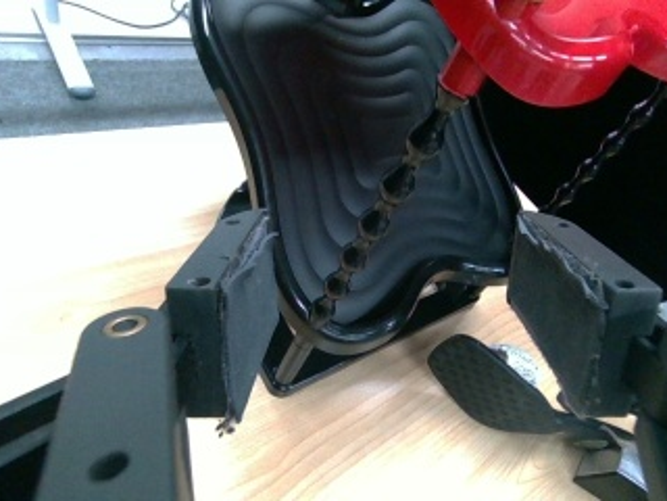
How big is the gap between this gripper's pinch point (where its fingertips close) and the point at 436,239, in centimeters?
29.3

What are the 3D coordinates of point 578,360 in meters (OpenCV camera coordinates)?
(0.047, 0.021, 0.083)

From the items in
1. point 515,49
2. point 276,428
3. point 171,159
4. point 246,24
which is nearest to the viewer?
point 515,49

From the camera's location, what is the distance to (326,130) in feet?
1.151

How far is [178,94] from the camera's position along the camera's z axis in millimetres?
1557

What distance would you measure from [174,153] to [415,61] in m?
0.274

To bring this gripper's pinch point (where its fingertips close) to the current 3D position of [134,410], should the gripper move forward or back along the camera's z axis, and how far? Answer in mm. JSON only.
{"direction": "back", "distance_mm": 49}

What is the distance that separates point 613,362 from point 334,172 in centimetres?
28.5

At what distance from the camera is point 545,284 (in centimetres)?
9.5

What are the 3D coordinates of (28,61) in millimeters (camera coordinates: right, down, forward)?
(-909, -564, 1409)

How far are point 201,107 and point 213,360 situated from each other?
5.311 feet

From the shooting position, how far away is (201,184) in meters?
0.489

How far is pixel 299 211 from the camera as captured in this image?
1.057 feet

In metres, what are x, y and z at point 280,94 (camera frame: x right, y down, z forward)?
(-0.038, -0.113, 0.333)

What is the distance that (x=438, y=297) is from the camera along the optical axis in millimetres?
486

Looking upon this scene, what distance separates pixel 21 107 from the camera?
1.296 m

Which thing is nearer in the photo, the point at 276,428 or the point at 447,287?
the point at 276,428

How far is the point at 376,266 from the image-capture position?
1.169 feet

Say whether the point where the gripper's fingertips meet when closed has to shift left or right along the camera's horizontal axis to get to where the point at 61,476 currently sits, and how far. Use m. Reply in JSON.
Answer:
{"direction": "left", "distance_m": 0.041}

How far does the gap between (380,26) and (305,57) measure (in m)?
0.093

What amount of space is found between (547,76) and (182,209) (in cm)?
38.1

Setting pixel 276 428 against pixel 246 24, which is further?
pixel 276 428

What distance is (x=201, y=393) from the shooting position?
84mm

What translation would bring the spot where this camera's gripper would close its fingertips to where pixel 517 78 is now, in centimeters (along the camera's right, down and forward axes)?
(5.3, -5.6, 4.9)

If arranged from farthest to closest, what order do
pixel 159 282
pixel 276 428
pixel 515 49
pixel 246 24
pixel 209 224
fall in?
pixel 209 224 > pixel 159 282 > pixel 276 428 > pixel 246 24 > pixel 515 49

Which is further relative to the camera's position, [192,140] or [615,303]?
[192,140]

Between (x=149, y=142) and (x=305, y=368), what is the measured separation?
0.989 ft
